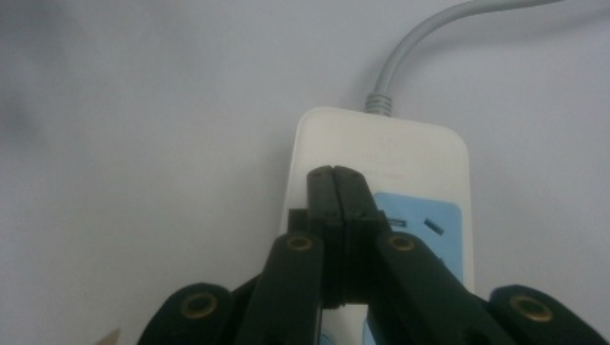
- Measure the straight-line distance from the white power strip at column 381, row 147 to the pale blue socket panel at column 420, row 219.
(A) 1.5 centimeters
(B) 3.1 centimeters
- B
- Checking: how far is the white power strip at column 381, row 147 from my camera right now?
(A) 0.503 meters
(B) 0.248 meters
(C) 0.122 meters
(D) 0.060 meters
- C
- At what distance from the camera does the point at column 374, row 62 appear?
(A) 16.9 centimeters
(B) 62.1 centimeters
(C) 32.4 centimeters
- A
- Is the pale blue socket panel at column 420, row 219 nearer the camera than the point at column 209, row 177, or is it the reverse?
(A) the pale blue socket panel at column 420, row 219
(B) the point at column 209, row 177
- A
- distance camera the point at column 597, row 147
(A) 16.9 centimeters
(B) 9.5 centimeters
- A
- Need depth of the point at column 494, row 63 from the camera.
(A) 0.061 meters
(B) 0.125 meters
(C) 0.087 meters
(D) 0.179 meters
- D
